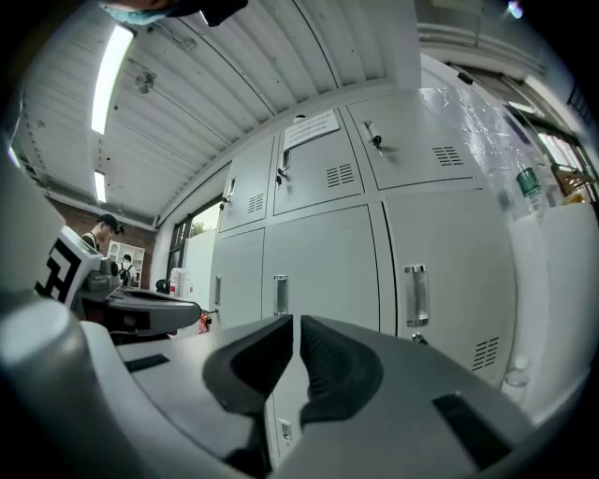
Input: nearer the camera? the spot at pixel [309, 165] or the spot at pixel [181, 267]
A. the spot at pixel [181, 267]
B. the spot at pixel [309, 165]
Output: B. the spot at pixel [309, 165]
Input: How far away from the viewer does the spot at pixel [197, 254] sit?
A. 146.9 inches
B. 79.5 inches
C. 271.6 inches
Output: B. 79.5 inches
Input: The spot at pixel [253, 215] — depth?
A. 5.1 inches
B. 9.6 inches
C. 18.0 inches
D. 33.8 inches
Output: C. 18.0 inches
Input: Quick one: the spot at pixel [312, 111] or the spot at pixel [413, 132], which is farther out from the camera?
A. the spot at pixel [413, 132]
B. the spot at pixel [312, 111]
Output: B. the spot at pixel [312, 111]
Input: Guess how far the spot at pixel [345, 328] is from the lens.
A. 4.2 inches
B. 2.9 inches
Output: B. 2.9 inches
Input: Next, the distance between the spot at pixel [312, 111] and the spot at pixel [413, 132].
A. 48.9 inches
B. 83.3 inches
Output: A. 48.9 inches
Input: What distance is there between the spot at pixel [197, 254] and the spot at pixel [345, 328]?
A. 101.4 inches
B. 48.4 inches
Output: A. 101.4 inches
